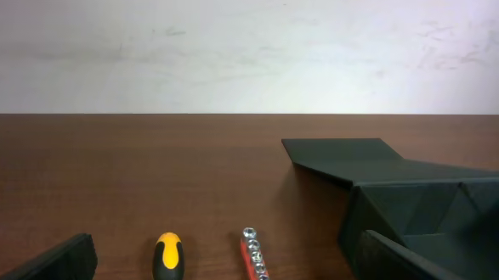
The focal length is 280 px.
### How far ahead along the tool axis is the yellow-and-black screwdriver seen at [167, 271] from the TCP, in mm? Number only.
106

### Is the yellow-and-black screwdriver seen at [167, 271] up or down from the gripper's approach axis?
down

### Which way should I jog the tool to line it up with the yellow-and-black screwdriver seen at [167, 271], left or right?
left

